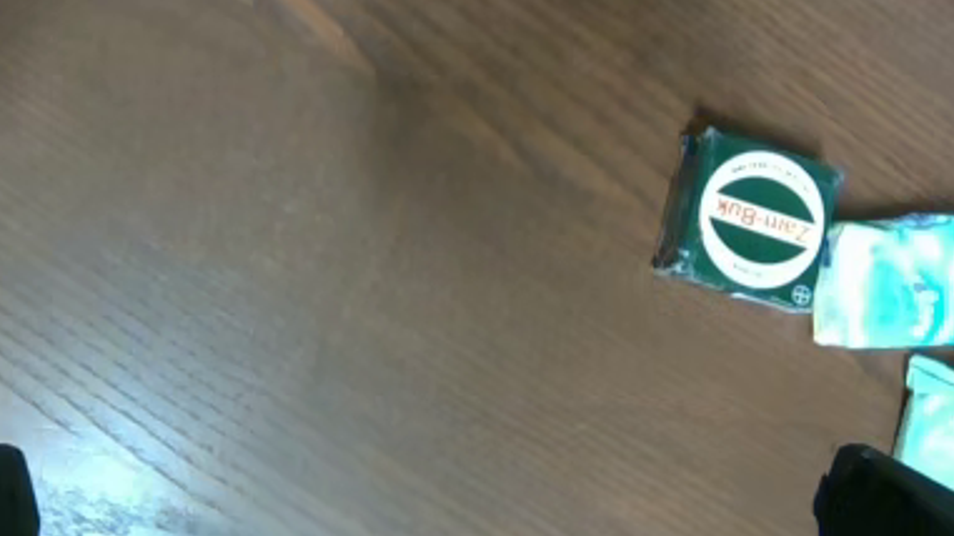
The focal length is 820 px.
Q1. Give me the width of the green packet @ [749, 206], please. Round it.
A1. 6 cm

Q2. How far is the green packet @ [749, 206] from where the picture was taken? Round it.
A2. 33 cm

